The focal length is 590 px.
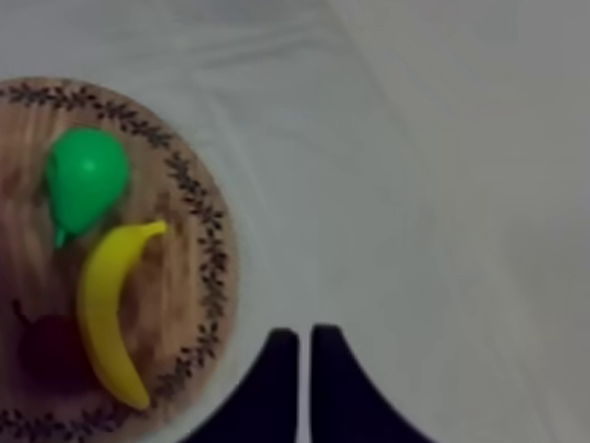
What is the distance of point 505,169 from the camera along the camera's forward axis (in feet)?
1.866

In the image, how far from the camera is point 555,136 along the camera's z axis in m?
0.519

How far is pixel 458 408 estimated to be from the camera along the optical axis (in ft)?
1.803

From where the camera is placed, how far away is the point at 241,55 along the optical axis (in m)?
0.571

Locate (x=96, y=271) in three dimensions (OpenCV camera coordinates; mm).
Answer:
(-144, 36, 410)

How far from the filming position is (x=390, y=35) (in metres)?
0.623

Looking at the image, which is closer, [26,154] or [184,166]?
[26,154]

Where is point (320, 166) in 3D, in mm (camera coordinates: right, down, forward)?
(24, -53, 568)

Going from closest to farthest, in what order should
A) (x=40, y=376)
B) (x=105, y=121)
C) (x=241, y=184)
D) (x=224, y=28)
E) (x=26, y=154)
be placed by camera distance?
(x=40, y=376) → (x=26, y=154) → (x=105, y=121) → (x=241, y=184) → (x=224, y=28)

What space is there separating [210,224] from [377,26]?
0.309 meters

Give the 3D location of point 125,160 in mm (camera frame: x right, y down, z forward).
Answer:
(-141, -50, 476)

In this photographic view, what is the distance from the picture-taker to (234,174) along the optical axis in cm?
52.5

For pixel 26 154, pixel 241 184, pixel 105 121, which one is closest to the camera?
pixel 26 154

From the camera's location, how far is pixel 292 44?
605 millimetres

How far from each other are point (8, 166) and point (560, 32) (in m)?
0.496

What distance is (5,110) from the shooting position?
442mm

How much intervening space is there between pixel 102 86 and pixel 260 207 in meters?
0.180

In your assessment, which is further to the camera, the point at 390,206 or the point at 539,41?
the point at 390,206

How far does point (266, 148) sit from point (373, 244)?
0.448ft

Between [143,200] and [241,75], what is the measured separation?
17.0cm

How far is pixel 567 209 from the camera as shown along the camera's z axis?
0.528m

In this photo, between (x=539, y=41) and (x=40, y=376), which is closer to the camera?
(x=40, y=376)

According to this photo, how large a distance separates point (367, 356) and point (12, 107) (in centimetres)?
37.8
